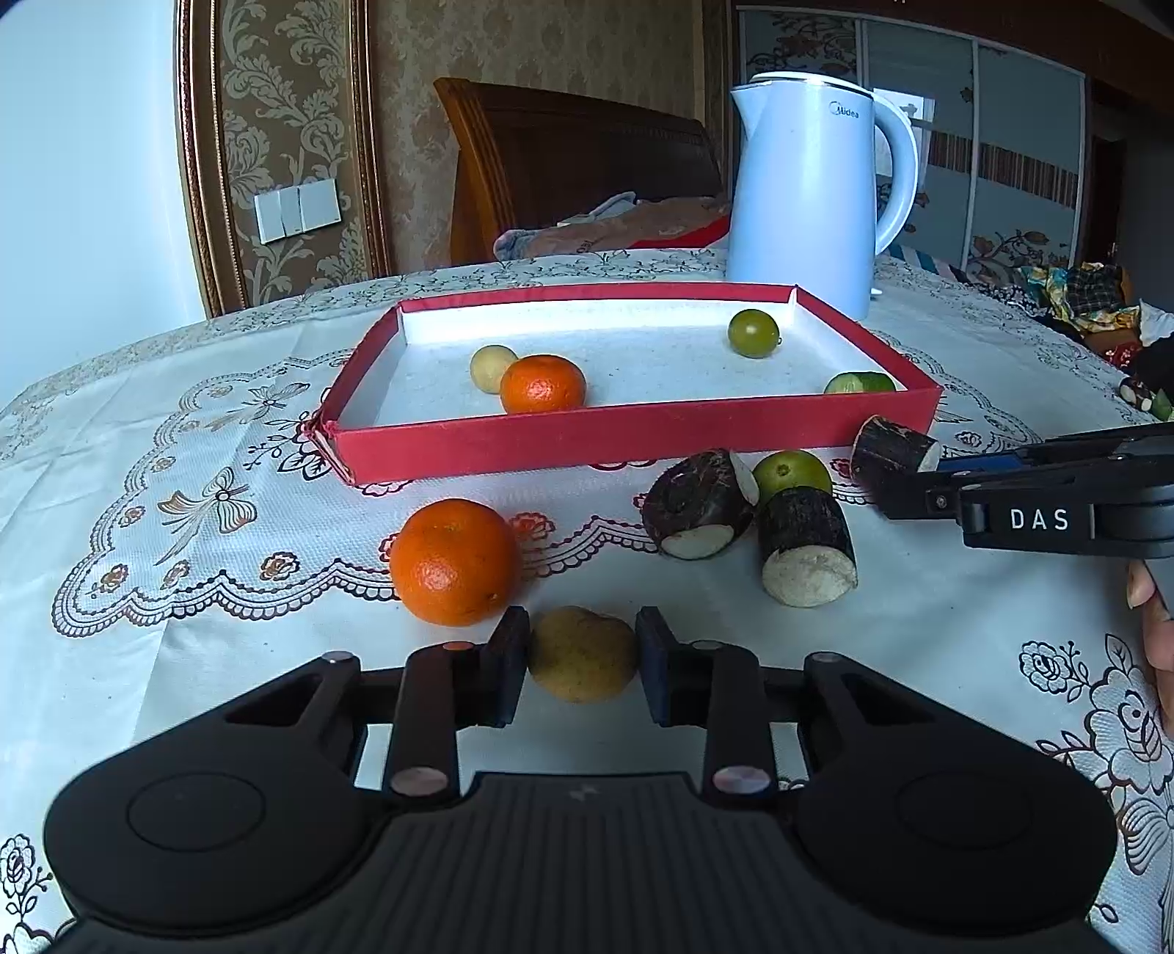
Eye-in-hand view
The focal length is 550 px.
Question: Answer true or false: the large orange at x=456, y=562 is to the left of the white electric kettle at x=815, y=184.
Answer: True

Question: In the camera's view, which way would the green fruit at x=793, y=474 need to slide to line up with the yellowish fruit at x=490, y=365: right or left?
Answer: Left

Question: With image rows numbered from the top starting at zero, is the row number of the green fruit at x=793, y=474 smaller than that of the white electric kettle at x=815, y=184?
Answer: No

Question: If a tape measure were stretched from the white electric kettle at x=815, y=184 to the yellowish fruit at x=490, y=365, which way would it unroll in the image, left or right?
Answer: Left

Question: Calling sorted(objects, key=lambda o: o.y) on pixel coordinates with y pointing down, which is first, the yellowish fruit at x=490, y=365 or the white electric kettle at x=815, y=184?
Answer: The white electric kettle

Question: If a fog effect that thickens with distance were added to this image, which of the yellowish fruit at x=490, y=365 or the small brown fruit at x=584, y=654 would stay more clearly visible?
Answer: The small brown fruit

